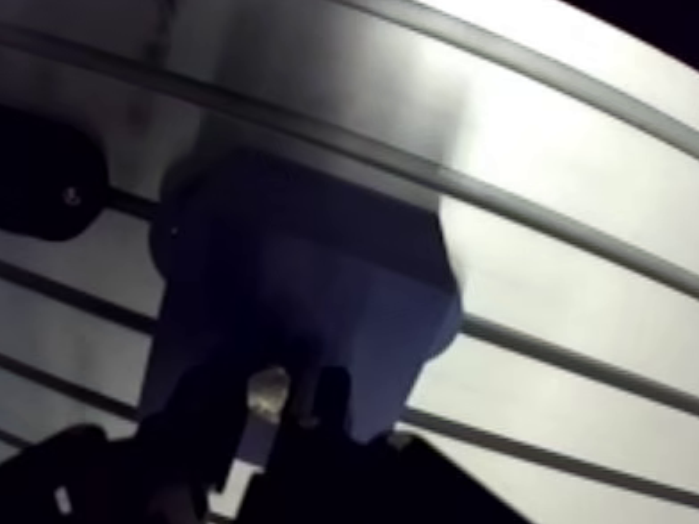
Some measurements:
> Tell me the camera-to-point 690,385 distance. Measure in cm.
26.4 centimetres
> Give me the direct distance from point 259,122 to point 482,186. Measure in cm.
8.3 centimetres
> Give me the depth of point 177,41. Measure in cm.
22.3 centimetres
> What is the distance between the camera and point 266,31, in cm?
22.0 centimetres
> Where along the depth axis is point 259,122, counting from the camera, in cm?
23.7 centimetres
